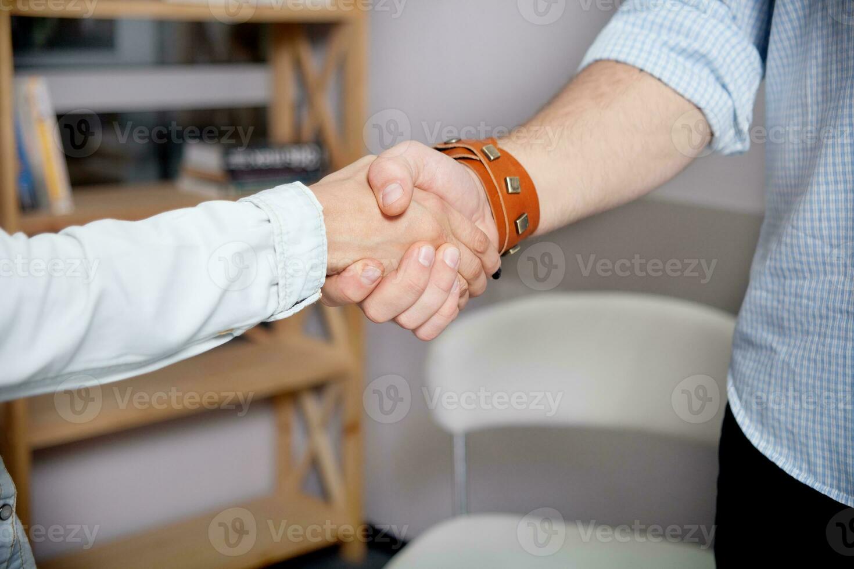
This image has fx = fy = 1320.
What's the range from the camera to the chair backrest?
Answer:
~1.70 m
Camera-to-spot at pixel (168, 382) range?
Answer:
~2.16 m
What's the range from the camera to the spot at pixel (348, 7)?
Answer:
~2.18 m
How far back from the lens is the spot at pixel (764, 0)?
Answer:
~1.38 m
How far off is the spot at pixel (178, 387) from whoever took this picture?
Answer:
~2.14 m
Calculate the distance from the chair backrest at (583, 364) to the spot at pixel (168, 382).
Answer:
~0.78 m
